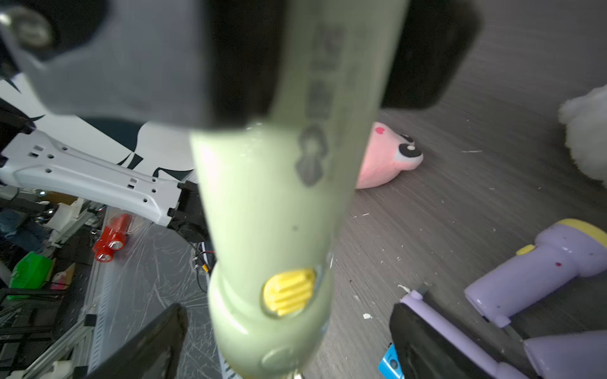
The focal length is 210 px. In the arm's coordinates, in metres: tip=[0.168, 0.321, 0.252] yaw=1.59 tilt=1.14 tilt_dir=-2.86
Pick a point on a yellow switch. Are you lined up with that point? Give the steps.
Yellow switch: pixel (528, 249)
Spot straight below the gripper: (293, 312)
Offset right in the picture ≈ 0.156 m
Offset up in the picture ≈ 0.067 m
Picture right, in the arm's axes = (cos(yaw), sin(yaw)) = (cos(1.59), sin(1.59)) = (-0.019, 1.000)
Picture up, in the arm's axes = (-sin(yaw), cos(yaw)) = (-1.000, -0.019)
Move = offset right × picture right + offset up × picture up = 0.156 × (-0.019, 1.000) + 0.067 × (-1.000, -0.019) = (-0.070, 0.155) m
Target = tip + move = (0.168, 0.321) + (-0.070, 0.155) = (0.098, 0.476) m
Distance to move = √((-0.070)² + 0.155²) = 0.170 m
Lined up (within 0.02 m)? 0.170 ≥ 0.02, so no
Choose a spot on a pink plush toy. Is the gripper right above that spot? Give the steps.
Pink plush toy: pixel (393, 154)
Spot straight below the gripper: (293, 312)
Offset right in the picture ≈ 0.066 m
Offset up in the picture ≈ 0.193 m
Picture right, in the arm's axes = (cos(yaw), sin(yaw)) = (cos(1.59), sin(1.59)) = (-0.019, 1.000)
Picture up, in the arm's axes = (-sin(yaw), cos(yaw)) = (-1.000, -0.019)
Move = offset right × picture right + offset up × picture up = 0.066 × (-0.019, 1.000) + 0.193 × (-1.000, -0.019) = (-0.194, 0.062) m
Target = tip + move = (0.168, 0.321) + (-0.194, 0.062) = (-0.026, 0.383) m
Distance to move = √((-0.194)² + 0.062²) = 0.204 m
Lined up (within 0.02 m)? 0.204 ≥ 0.02, so no
